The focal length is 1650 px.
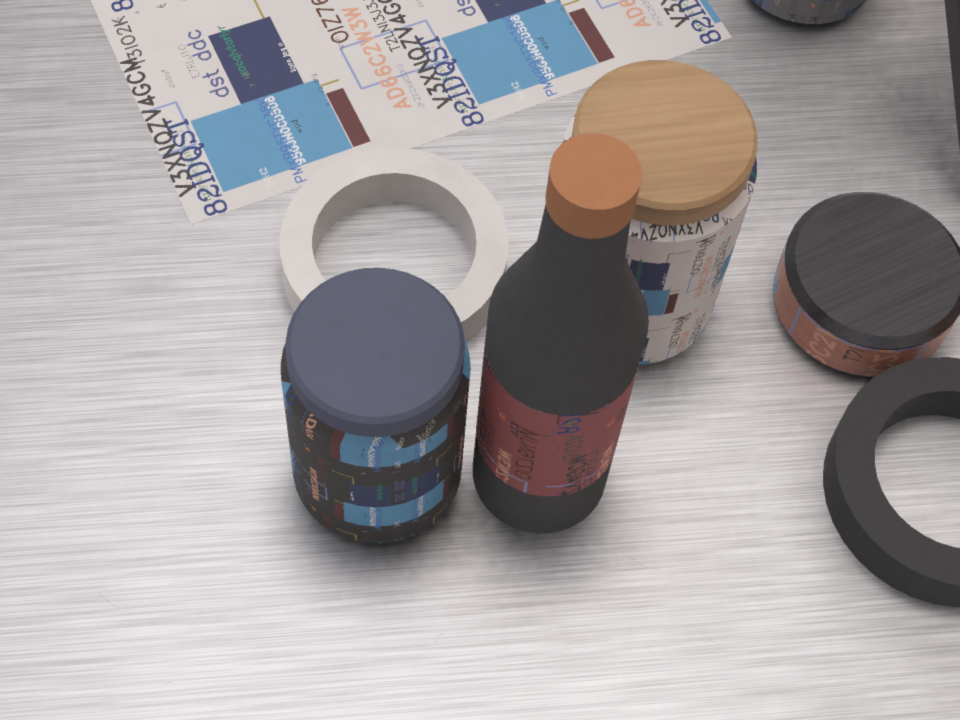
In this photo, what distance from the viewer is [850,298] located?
0.745 metres

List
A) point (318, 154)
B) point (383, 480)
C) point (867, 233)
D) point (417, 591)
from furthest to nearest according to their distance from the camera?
point (318, 154), point (867, 233), point (417, 591), point (383, 480)

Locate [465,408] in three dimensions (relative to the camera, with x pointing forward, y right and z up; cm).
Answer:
(65.6, -0.6, -1.9)

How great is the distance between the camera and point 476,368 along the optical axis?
758 millimetres

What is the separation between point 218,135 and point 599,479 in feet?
0.883

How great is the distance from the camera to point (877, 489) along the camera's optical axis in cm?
71.2

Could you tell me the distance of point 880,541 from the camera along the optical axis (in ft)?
2.297

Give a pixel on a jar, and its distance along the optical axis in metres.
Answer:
(376, 403), 0.615 metres

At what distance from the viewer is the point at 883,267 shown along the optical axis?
753mm

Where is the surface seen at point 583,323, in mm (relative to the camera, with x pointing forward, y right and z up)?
(579, 36, 13)

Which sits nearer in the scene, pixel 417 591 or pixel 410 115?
pixel 417 591

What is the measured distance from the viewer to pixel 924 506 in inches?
28.95

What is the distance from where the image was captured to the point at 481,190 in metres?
0.777

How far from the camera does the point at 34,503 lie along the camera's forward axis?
71.6 cm

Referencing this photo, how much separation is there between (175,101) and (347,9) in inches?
4.10

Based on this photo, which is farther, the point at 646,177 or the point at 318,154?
the point at 318,154

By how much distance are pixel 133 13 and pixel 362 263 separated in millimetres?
192

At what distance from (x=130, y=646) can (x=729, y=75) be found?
0.414 metres
